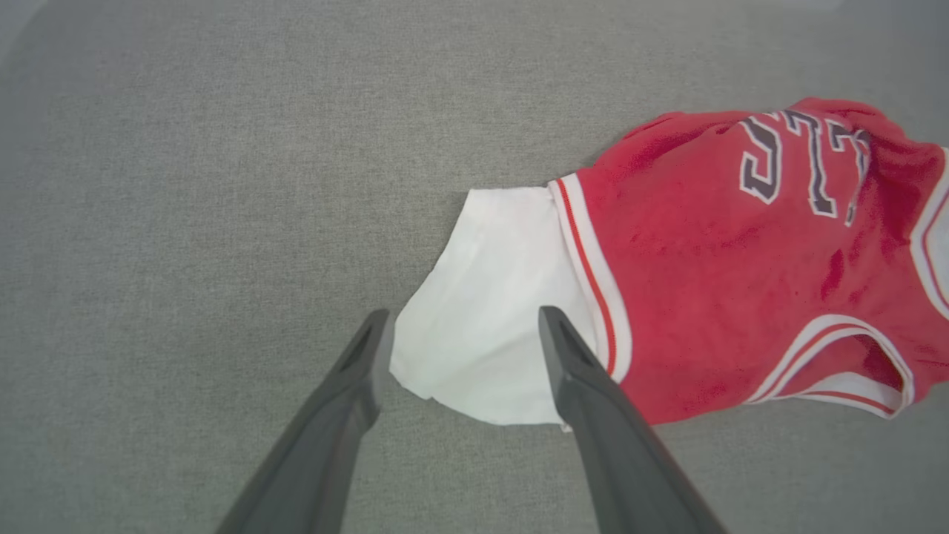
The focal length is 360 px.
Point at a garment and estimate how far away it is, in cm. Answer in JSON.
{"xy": [752, 223], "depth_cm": 17.9}
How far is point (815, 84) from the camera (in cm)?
28.8
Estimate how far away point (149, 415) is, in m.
0.18
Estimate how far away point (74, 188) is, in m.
0.21
